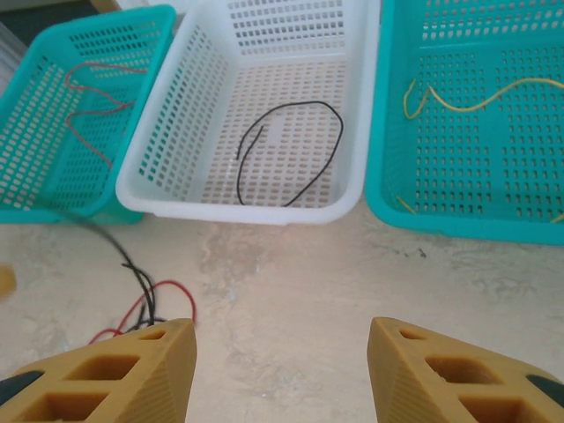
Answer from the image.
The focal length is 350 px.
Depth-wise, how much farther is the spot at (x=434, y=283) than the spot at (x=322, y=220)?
approximately 0.051 meters
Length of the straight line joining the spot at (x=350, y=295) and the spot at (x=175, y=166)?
approximately 0.265 meters
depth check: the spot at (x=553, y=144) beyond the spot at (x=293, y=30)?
no
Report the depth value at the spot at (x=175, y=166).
approximately 0.444 meters
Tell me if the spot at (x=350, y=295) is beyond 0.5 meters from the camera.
no
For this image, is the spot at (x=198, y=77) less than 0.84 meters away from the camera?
yes
